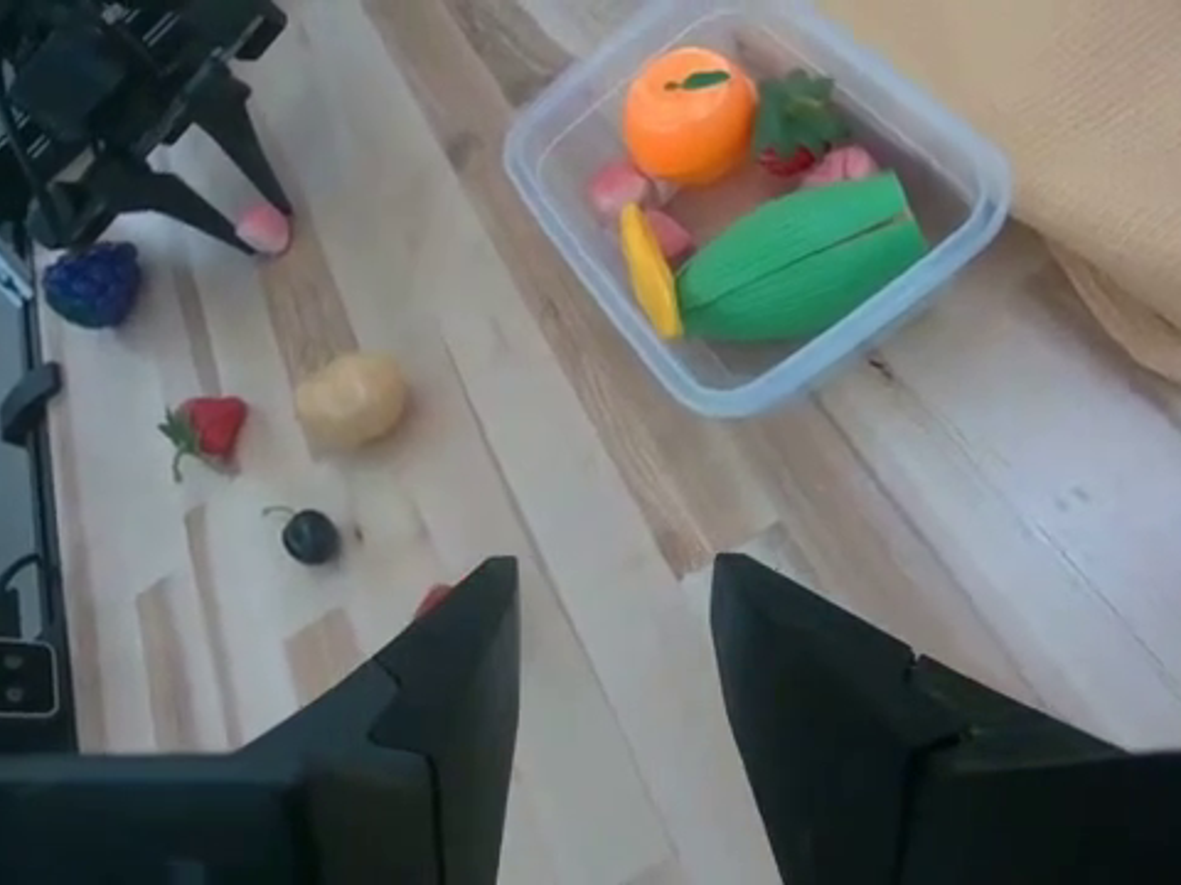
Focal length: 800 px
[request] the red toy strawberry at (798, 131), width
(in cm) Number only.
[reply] 2.9
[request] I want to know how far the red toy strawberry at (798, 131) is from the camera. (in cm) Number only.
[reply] 29.3
